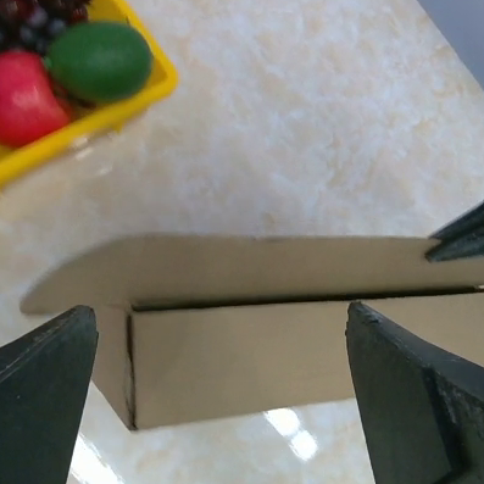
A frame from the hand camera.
If a line-scan sensor read this frame column by column starting from the left edge, which would it capture first, the green fruit at [100, 60] or the round red fruit at [18, 109]?
Answer:
the round red fruit
If a tool sweeps the round red fruit at [18, 109] leftward in the camera image, does the round red fruit at [18, 109] get closer to the green fruit at [100, 60]?
Answer:
no
